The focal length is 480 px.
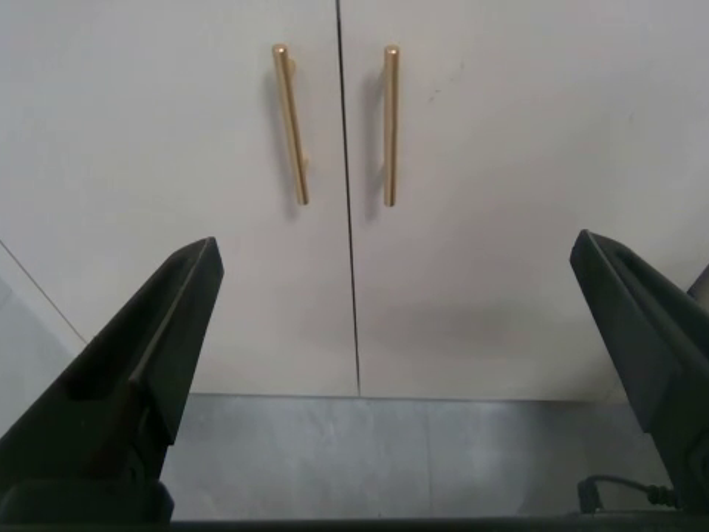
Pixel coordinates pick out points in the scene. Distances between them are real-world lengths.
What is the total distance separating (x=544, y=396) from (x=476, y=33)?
604mm

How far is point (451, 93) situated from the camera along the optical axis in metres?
0.362

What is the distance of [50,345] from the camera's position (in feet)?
2.200

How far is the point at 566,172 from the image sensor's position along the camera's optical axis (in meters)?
0.416

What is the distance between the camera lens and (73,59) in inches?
13.78

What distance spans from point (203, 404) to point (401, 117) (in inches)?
27.61

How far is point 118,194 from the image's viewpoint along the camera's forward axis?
0.447 m

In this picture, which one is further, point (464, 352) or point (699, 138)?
point (464, 352)

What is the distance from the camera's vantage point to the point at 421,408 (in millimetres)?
881

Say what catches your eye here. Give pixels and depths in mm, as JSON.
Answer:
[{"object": "cupboard doors", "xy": [334, 192], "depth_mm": 438}]

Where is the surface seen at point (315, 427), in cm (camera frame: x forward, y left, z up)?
(86.2, 6.9, -28.8)

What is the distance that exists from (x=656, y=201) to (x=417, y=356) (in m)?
0.349

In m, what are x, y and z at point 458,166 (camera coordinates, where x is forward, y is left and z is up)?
(0.414, -0.089, 0.085)

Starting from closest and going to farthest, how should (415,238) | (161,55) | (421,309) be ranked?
(161,55), (415,238), (421,309)

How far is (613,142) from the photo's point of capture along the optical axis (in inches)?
15.45

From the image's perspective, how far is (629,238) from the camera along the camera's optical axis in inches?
18.91

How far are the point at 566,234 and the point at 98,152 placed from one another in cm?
43.4

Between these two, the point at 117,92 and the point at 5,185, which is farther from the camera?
the point at 5,185
